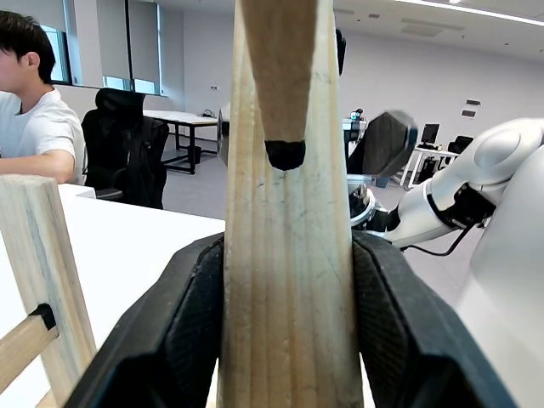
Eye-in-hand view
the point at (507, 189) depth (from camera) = 0.263 m
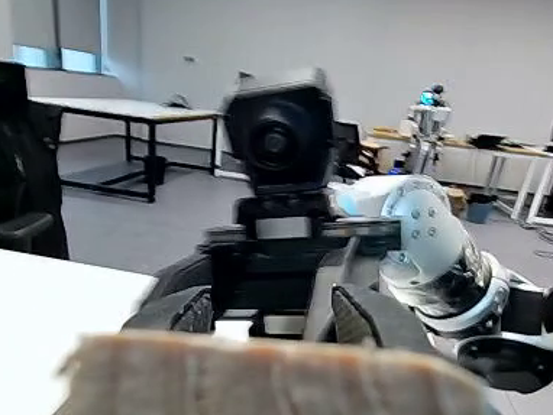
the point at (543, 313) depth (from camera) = 0.321 m
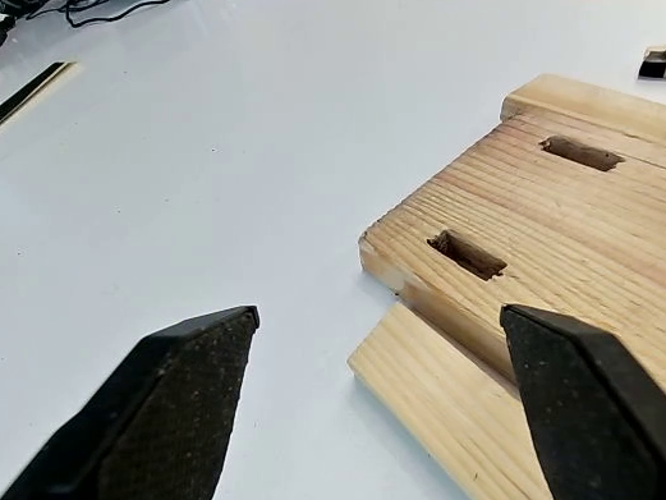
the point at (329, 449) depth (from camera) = 0.156 m
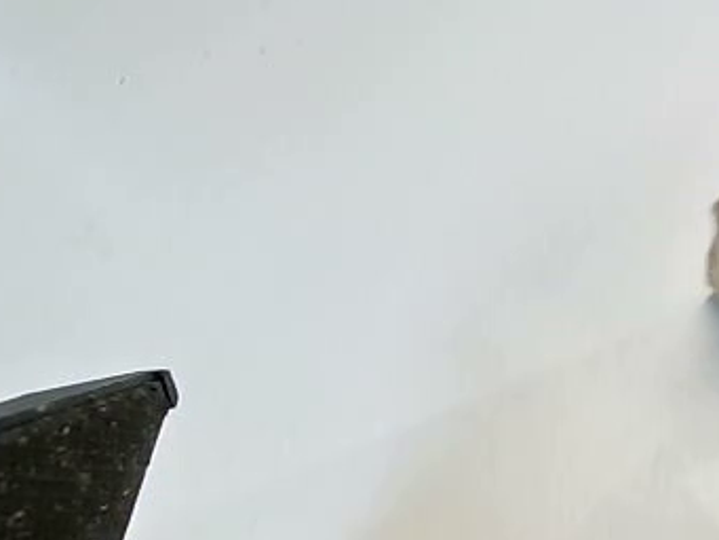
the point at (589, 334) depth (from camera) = 0.117 m
